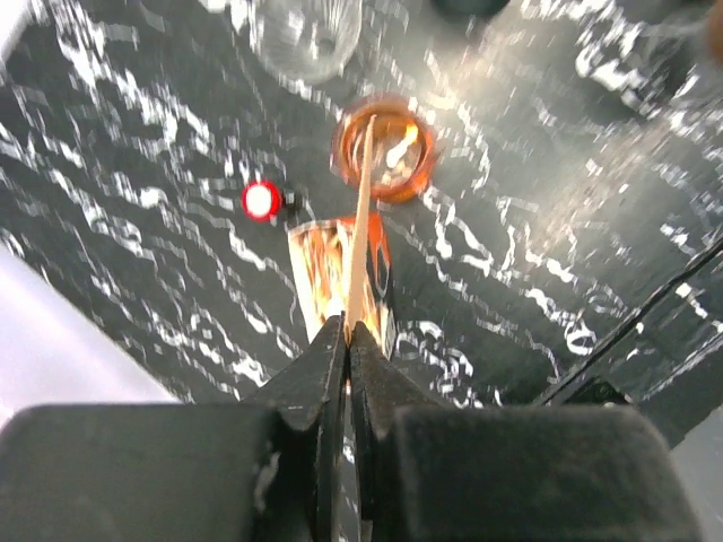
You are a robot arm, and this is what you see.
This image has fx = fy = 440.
Prompt: The surface at (x=272, y=299) — depth?
Response: 19.7 in or so.

Prompt: Which one is closer to the lens, the surface at (x=578, y=184) or the surface at (x=36, y=216), in this image?
Response: Should be the surface at (x=578, y=184).

Prompt: For this image, is the surface at (x=720, y=375) less than 36 in away from the camera? (Y/N)
Response: Y.

Prompt: What depth would a depth sensor at the camera report for the surface at (x=477, y=357)?
Response: 18.7 in from the camera.

Prompt: At what distance from the camera does the surface at (x=141, y=76) appear?
Response: 18.8 in or so.

Prompt: Find the distance between the surface at (x=621, y=347) and the camera.
Response: Around 17.8 in.

Prompt: Not the pixel distance, the real one: how far is the surface at (x=720, y=375) from the surface at (x=141, y=76)?
Response: Approximately 26.7 in.

